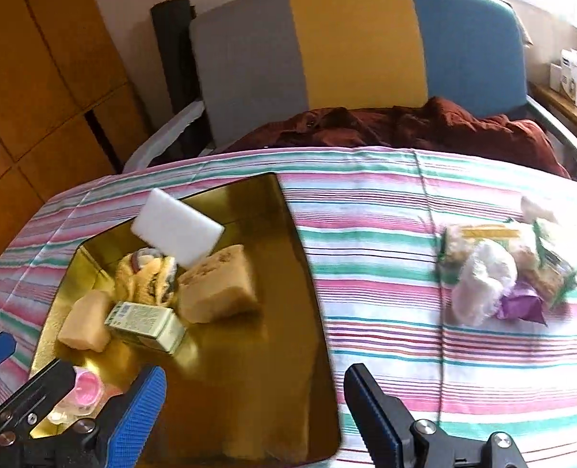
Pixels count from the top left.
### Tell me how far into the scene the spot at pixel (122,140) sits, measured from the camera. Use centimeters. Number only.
114.4

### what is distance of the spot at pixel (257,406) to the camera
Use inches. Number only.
7.3

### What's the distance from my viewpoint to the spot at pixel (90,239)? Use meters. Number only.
0.321

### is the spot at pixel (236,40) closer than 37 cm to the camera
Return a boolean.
False

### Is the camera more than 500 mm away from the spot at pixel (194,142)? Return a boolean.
True

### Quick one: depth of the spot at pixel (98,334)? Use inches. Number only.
9.2

